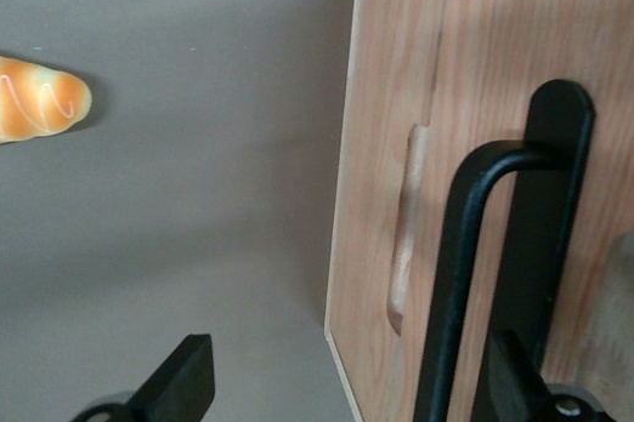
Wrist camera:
Depth aside, aligning with the black oblong handle at x=544, y=221 needs a move of 0.06 m right and 0.04 m up.
As shown by the wrist cam, the gripper reaches the top drawer at x=623, y=51 in aim by moving up.
The lateral and vertical move bringing the gripper in line with the orange-striped bread roll at x=34, y=101 is 0.21 m left and 0.07 m up.
The distance separating the black bar at x=459, y=271 from the fingertips is 0.04 m.
Aligning the TCP with the top drawer at x=623, y=51 requires a shift to the right.
The orange-striped bread roll at x=34, y=101 lies ahead of the gripper tips, along the gripper axis, by 0.15 m.
The depth of the black oblong handle at x=544, y=221 is 0.15 m.
